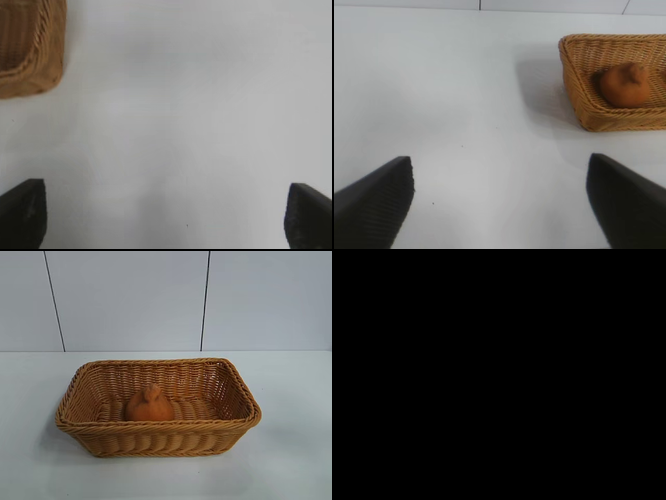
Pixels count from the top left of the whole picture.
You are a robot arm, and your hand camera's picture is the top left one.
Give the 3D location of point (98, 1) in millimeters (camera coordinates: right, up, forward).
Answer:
(-80, 148, 390)

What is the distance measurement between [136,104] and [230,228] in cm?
15.9

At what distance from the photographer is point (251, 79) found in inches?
14.01

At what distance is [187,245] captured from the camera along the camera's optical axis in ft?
1.025

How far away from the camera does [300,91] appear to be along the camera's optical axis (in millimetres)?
349

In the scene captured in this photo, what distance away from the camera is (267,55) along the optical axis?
36.1 cm

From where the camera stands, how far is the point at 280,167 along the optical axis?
0.328 m

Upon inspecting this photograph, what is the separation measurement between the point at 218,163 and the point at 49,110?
19.2 centimetres

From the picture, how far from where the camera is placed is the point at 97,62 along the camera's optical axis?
1.219 feet

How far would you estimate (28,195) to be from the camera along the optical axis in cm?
10.4

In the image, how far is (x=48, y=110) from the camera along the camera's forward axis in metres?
0.361

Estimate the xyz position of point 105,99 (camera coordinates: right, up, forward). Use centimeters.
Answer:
(-6.7, 2.8, 35.9)

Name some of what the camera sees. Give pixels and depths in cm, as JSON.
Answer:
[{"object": "basket", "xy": [47, 68], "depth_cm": 31.8}]

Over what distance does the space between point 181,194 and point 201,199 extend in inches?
0.82

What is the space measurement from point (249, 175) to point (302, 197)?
0.738 ft

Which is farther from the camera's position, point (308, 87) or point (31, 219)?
point (308, 87)

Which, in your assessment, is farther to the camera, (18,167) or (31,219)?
(18,167)
